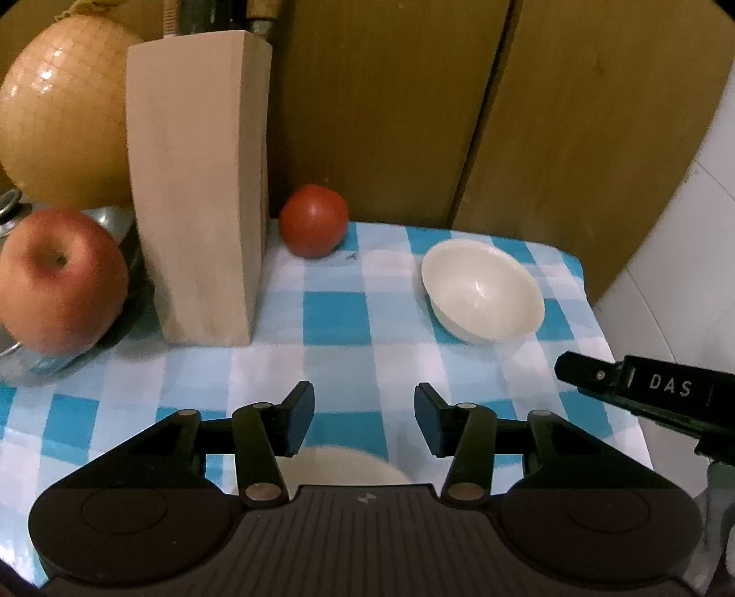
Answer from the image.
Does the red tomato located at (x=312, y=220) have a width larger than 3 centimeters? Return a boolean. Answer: true
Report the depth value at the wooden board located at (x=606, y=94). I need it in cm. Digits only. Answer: 24.7
